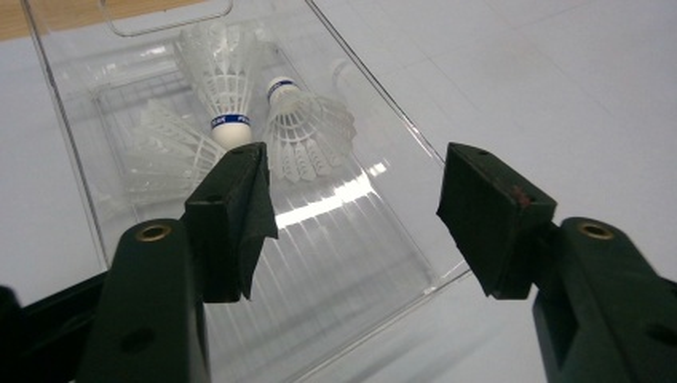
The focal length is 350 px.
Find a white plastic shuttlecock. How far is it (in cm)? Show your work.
Pixel: (308, 134)
Endpoints: (268, 127), (355, 135)
Size in the image = √((355 − 268)² + (135 − 127)²) = 87 px
Physical size ≈ 6.2 cm
Depth = focal length × physical size / size in the image = 350 × 6.2 / 87 = 24.9 cm
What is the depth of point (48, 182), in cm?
22.2
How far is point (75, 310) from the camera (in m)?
0.067
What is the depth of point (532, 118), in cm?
30.8
